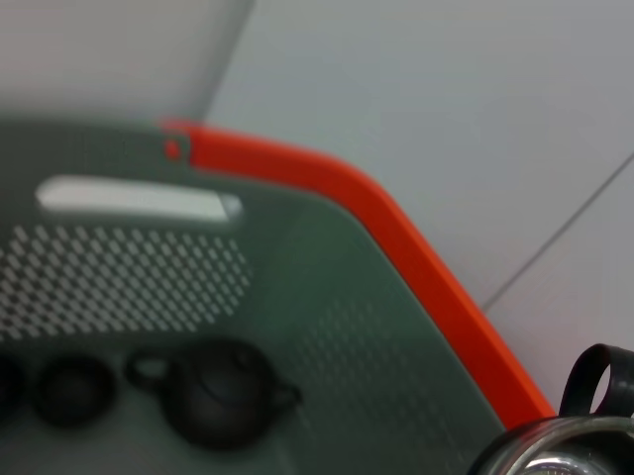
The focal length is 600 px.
Operator: dist the surface at (254, 433) to the small dark teacup at (74, 389) in centimetres?
Robot: approximately 11.4 cm
Operator: Which one is deeper in the image, the surface at (427, 290) or the surface at (521, 409)?
Robot: the surface at (427, 290)
Operator: What's the z-distance of the surface at (254, 433) from the camera in centimetres?
Robot: approximately 38.6 cm
Operator: Is the distance from the camera to the small dark teacup at (74, 389) smaller than the distance from the camera to the surface at (403, 87)?
Robot: yep
